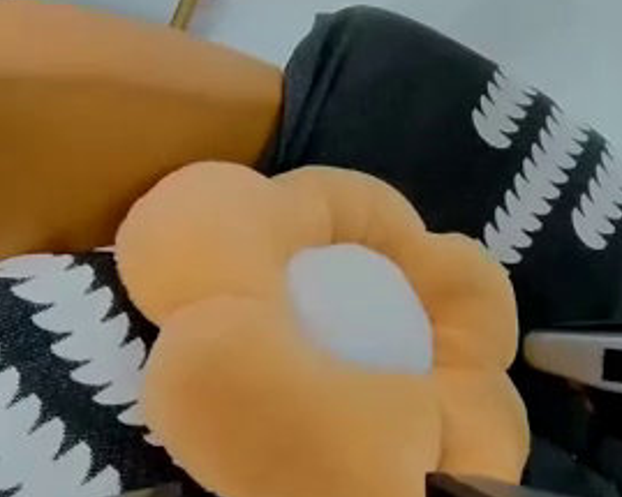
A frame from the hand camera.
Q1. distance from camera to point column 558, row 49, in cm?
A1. 33.3 cm

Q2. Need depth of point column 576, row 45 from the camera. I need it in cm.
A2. 32.3 cm

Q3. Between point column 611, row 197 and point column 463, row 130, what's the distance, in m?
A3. 0.160 m

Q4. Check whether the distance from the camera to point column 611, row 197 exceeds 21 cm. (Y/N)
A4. Y

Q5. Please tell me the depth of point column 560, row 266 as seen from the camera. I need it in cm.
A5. 29.4 cm

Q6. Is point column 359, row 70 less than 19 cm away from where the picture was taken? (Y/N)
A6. N

